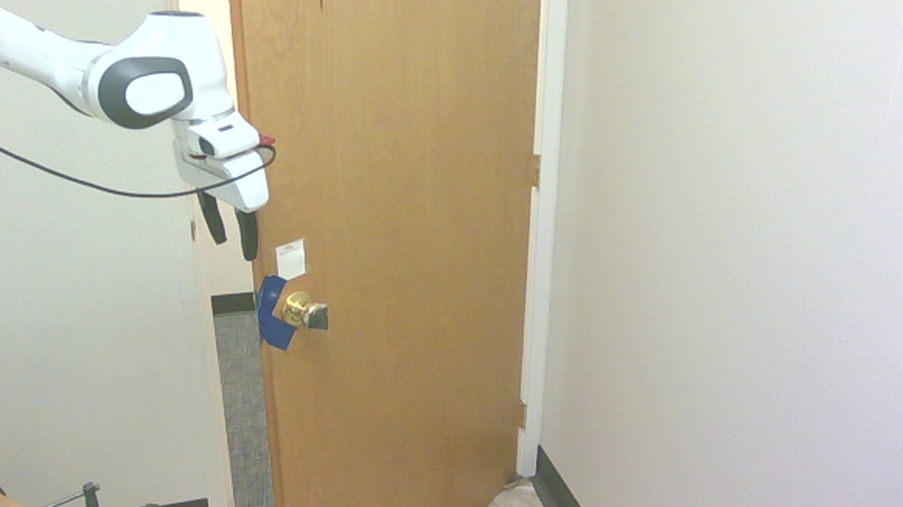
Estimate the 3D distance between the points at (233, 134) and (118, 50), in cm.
16.2
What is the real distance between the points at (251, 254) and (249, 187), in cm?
13.3
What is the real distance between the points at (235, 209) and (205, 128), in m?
0.121
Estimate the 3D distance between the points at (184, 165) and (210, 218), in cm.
8.8
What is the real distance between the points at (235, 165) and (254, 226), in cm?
11.8
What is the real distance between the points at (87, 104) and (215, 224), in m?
0.265
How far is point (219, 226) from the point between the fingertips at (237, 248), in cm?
4.7
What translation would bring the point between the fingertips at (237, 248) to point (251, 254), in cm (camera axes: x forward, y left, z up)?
-3.8, -3.1, -0.7
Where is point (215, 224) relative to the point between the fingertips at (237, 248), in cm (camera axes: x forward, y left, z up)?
0.8, 3.6, 3.5
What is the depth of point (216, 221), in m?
0.934
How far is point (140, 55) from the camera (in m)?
0.706
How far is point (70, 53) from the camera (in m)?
0.750
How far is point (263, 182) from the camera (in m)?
0.809
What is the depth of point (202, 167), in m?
0.857
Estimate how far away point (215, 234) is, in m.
0.938
